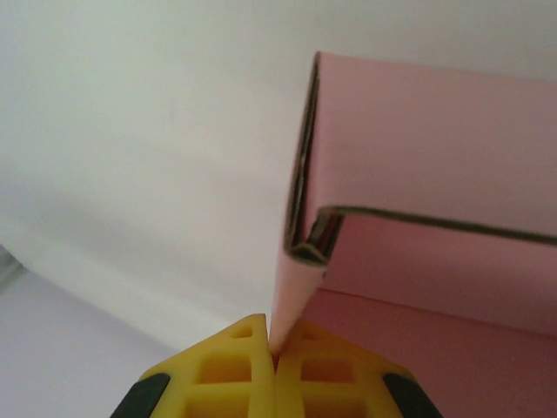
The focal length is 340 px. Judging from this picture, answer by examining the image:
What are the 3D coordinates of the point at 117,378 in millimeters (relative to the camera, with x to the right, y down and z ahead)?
(-258, 275, 550)

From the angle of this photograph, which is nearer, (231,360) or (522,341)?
(231,360)

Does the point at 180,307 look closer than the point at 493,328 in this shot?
No

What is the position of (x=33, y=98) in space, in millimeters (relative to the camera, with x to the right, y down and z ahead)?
(-146, -66, 203)

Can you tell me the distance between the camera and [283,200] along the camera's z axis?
0.162 metres

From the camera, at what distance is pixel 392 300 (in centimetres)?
13.9

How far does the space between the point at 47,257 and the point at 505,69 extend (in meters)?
0.559

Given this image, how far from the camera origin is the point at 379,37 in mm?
92

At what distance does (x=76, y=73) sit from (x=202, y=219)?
10.1 centimetres

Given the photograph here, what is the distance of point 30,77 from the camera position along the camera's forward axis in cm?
18.9

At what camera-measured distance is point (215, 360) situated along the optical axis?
0.071m

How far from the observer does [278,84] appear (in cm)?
12.0

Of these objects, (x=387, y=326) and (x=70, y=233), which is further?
(x=70, y=233)

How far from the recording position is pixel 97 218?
0.288 m

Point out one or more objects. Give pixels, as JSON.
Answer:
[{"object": "paper box", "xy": [418, 140]}]

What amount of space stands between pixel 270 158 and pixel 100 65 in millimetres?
90

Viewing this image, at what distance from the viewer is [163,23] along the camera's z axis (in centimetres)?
12.3

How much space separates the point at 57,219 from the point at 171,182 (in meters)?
0.220
